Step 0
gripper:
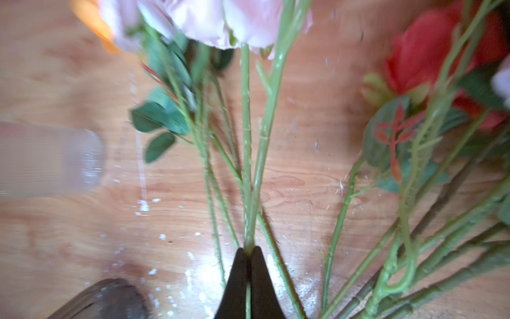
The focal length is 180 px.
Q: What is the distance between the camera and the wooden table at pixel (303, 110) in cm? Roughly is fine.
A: 18 cm.
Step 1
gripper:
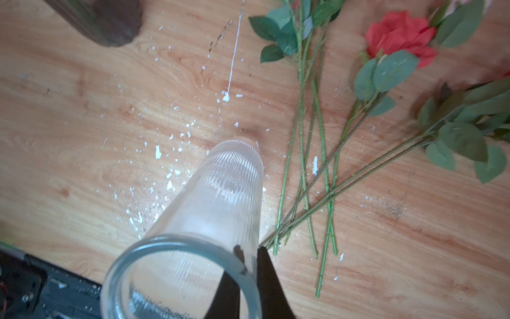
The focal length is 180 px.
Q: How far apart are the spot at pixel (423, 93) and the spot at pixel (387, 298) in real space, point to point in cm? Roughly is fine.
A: 30 cm.
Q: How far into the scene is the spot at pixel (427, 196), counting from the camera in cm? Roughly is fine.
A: 27 cm.
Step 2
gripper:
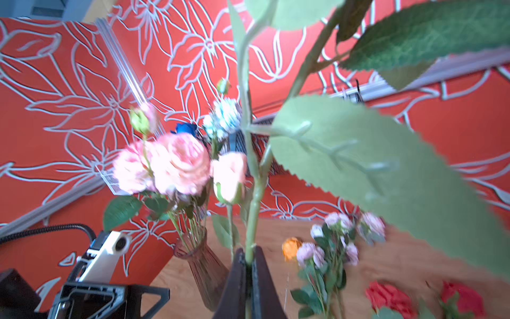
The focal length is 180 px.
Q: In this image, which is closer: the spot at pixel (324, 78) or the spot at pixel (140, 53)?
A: The spot at pixel (324, 78).
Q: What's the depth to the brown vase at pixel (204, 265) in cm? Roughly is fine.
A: 48 cm.
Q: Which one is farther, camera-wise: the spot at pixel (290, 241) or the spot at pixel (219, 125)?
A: The spot at pixel (290, 241).
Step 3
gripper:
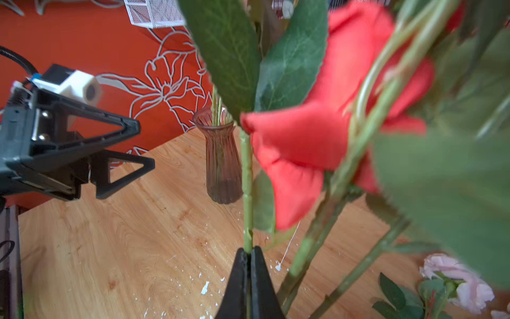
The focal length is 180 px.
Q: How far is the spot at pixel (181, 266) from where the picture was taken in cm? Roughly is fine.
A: 35 cm.
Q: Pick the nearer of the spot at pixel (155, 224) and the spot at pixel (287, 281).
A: The spot at pixel (287, 281).
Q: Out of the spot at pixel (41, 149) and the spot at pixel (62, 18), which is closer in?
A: The spot at pixel (41, 149).
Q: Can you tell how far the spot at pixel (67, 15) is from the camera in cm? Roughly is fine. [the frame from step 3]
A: 43 cm.
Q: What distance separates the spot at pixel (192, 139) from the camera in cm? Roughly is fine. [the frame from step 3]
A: 70 cm.
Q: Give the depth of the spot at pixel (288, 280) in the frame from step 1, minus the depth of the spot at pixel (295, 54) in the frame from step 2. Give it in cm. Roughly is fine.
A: -19 cm.
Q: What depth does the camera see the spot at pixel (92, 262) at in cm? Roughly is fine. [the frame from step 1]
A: 30 cm.
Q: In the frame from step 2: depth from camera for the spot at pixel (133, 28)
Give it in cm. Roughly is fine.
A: 68 cm.
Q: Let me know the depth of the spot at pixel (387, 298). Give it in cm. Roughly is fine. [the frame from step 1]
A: 28 cm.
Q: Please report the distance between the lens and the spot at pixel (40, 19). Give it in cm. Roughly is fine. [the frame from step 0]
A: 31 cm.
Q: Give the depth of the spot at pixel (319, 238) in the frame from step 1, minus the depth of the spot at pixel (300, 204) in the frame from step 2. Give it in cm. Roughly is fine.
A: -41 cm.
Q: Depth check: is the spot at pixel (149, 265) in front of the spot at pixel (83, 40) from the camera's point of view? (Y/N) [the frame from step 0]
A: Y.
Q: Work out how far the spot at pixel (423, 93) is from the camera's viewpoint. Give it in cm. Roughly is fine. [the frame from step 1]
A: 27 cm.
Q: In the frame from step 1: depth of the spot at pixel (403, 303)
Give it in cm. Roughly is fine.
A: 28 cm.
